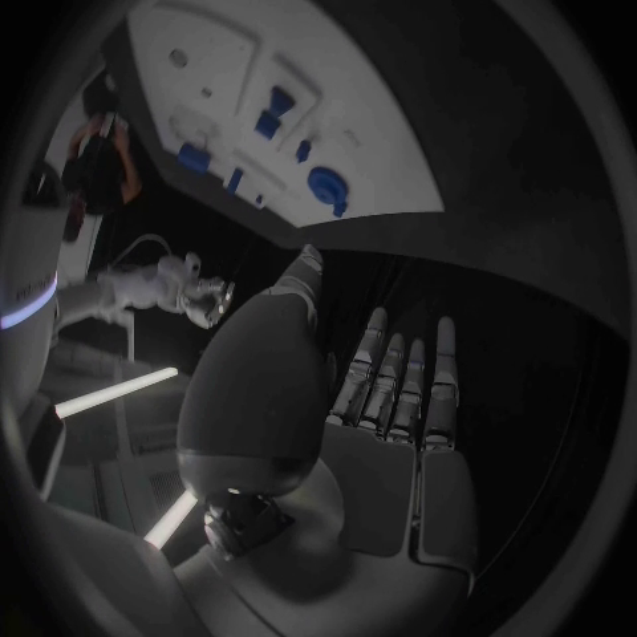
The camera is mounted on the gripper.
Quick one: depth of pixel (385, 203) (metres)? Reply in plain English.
Seen from the camera, pixel (385, 203) lies at a depth of 0.227 m.
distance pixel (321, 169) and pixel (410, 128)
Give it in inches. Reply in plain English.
Pixel (321, 169) and pixel (410, 128) sit about 5.1 in from each other.
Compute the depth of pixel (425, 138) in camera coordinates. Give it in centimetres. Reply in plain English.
The depth of pixel (425, 138) is 11.6 cm.
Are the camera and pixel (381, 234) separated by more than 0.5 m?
nope
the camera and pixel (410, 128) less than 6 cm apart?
nope
